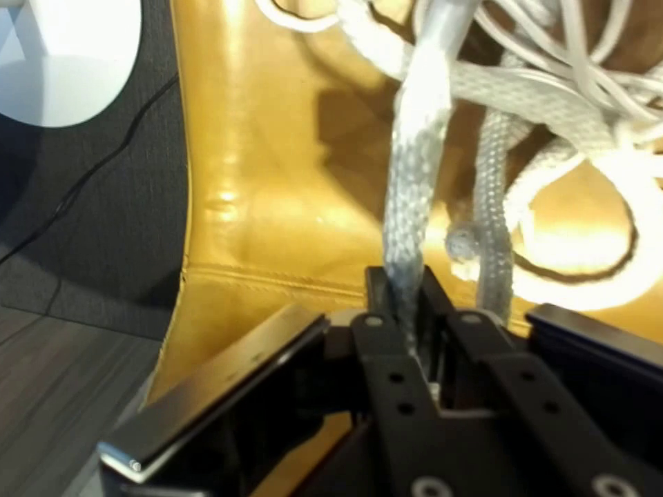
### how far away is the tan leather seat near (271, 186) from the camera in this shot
~0.35 meters.

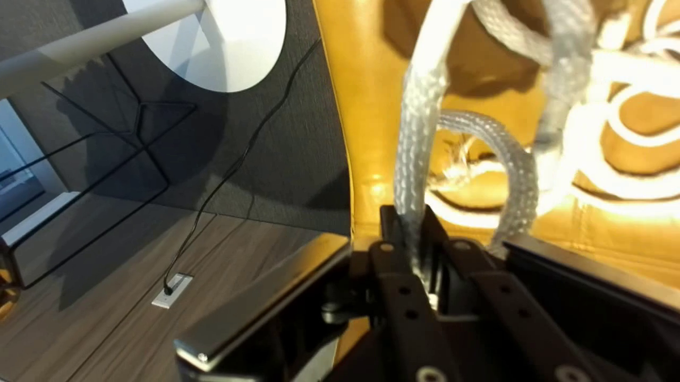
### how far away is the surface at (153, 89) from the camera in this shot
~1.53 meters.

